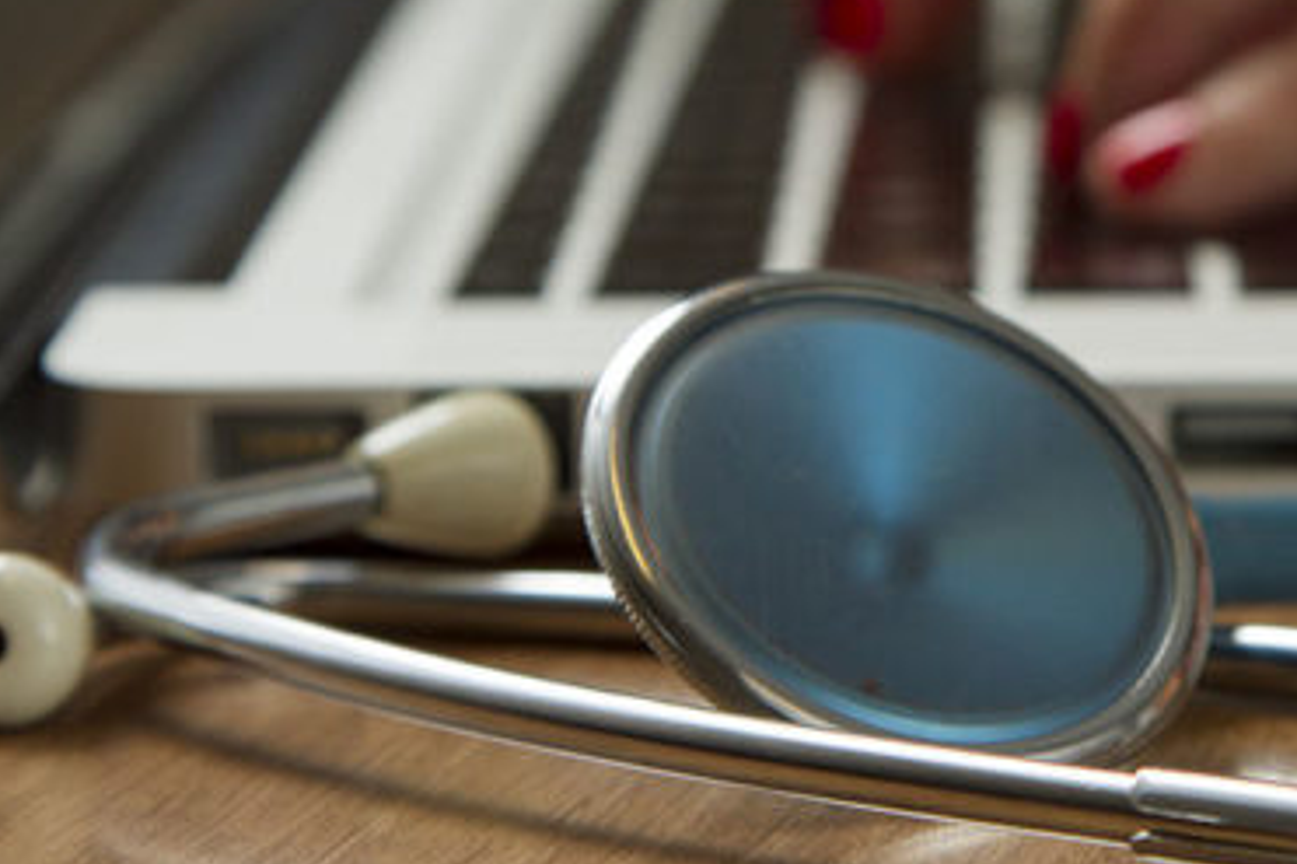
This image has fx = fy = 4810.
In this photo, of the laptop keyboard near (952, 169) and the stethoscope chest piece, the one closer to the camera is the stethoscope chest piece.
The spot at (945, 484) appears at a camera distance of 34.4 centimetres.
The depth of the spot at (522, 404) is 37.4 centimetres.
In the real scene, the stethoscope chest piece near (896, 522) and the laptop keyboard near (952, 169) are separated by 11.9 centimetres, point to point.
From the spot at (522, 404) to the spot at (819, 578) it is 4.6 centimetres.
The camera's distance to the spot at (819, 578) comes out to 33.7 centimetres.
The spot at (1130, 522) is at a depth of 34.6 centimetres.
